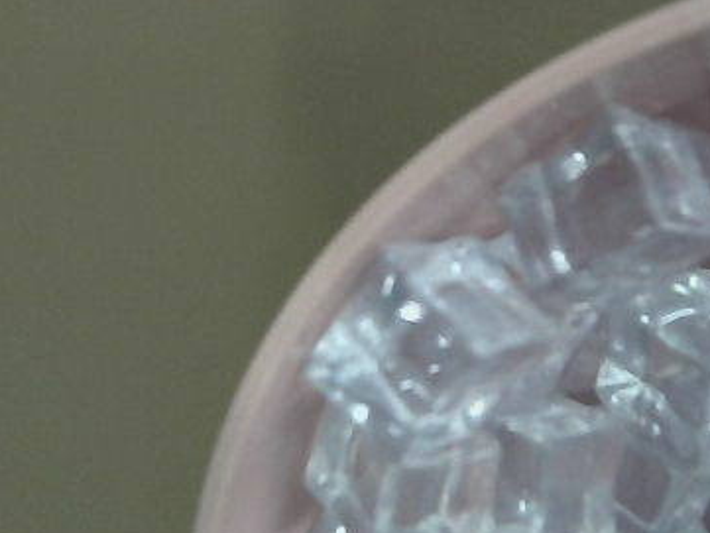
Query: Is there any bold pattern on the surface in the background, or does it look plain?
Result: It looks plain, with no bold pattern.
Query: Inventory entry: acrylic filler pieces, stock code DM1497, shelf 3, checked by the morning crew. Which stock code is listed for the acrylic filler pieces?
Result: The stock code listed is DM1497.
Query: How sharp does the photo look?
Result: Rather soft and slightly blurry.
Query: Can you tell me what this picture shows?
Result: It shows a close-up of part of a round pinkish container holding clear, shiny chunks that look like ice cubes, against a plain greenish-brown background.
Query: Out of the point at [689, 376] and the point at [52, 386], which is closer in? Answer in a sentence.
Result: The nearer one is the point at [689, 376].
